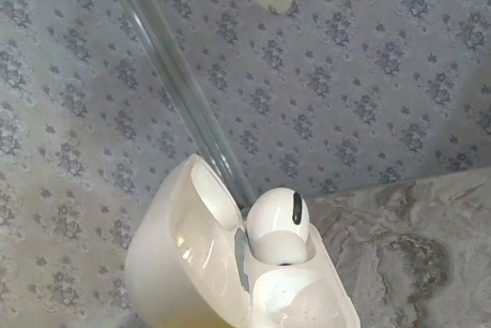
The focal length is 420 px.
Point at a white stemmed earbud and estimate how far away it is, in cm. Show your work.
Position in the image: (278, 215)
Edges: (246, 226), (308, 226)
Size in the image = 308 - 246 = 62 px
True size ~ 1.4 cm
Depth = focal length * true size / size in the image = 420 * 1.4 / 62 = 9.5 cm
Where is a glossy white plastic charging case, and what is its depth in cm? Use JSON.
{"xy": [198, 285], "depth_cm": 5.8}
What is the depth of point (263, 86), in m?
0.715
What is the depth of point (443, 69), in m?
0.593
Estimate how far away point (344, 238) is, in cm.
55.9
